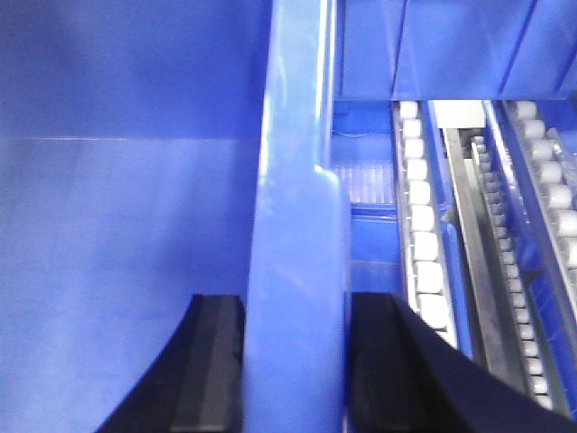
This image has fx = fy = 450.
Is it the spot at x=206, y=173 or the spot at x=244, y=26 that's farther from the camera?
Answer: the spot at x=206, y=173
Report the point-to-point distance between the spot at x=224, y=338 and the spot at x=510, y=17. In mm, please.
Answer: 538 millimeters
Compute the depth of the spot at x=140, y=101 in camera coordinates. In mm, please.
Answer: 288 millimeters
